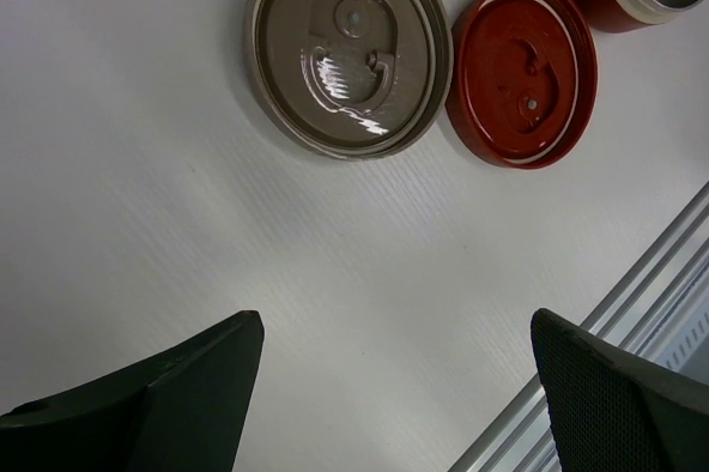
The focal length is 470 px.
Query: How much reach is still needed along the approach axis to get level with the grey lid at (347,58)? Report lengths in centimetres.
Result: 16.9
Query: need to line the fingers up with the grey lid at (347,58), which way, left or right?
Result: left
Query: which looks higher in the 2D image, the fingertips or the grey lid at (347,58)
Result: the grey lid at (347,58)
